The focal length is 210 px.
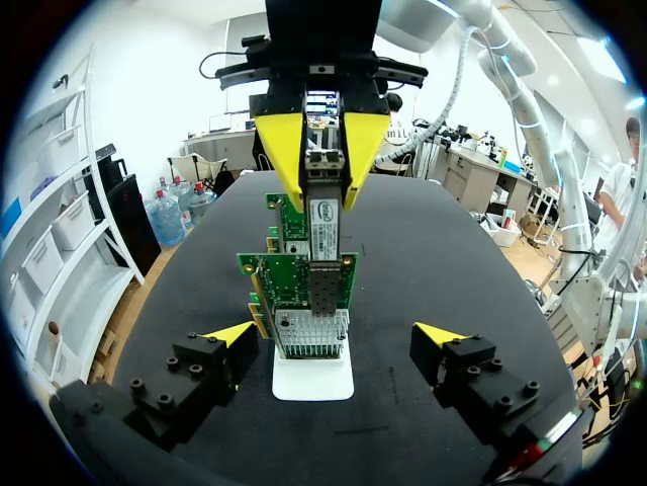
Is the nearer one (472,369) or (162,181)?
(472,369)

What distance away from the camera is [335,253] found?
0.10 m

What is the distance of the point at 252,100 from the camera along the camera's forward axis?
6.890 feet

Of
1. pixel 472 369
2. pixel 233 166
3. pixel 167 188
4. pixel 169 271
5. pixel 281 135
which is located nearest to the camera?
pixel 472 369

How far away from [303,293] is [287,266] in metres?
0.02

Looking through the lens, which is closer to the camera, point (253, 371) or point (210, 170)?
point (253, 371)

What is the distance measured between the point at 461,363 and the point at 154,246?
1.92 m

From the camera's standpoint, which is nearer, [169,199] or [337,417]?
[337,417]

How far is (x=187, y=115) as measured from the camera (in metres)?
1.83

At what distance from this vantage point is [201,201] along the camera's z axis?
1326 mm

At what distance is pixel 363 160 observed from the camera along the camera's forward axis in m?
0.09

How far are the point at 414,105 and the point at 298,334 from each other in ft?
10.65

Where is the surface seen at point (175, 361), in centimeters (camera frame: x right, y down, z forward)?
(-6.2, 4.5, 5.7)

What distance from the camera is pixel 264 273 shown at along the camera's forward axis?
0.375 ft

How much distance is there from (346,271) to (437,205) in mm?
518

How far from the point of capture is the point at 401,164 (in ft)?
6.07

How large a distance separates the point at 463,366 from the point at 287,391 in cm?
16.9

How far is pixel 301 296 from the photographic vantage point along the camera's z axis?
0.13 m

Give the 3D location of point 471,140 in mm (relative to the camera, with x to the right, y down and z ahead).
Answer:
(1835, -1425, 2126)

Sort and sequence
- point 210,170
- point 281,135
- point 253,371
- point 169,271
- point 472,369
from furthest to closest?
point 210,170, point 169,271, point 253,371, point 281,135, point 472,369

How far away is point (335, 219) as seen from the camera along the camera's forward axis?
0.296ft

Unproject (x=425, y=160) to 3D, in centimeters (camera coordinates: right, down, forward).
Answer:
(109.9, -104.4, 223.7)

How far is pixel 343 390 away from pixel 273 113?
0.758 feet
